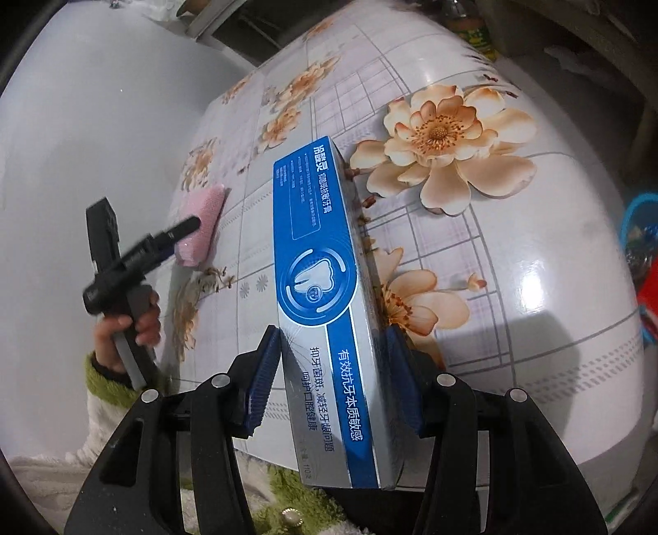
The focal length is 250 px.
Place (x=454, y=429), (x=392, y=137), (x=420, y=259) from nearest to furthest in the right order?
(x=454, y=429) → (x=420, y=259) → (x=392, y=137)

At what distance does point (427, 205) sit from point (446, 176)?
0.020 meters

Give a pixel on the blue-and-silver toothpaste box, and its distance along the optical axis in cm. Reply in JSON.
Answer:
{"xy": [325, 296], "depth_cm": 11.5}

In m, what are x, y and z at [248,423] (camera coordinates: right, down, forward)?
(-0.027, 0.047, 0.065)

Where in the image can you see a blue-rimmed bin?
(635,214)

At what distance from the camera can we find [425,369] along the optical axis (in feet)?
0.269

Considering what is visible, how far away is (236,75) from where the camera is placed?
29.39 inches

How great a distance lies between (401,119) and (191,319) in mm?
306

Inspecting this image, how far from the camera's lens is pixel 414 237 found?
0.422 ft

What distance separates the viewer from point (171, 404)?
0.065 metres

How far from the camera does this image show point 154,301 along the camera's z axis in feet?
0.697

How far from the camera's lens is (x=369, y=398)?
92 mm

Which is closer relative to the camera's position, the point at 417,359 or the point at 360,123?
the point at 417,359

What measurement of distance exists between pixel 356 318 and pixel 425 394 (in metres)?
0.044

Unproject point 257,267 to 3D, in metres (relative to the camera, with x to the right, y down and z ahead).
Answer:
(-0.066, -0.003, 0.207)

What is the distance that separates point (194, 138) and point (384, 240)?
661 mm

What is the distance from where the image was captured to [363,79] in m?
0.192

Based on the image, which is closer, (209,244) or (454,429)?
(454,429)

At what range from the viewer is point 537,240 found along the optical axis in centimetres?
8.7
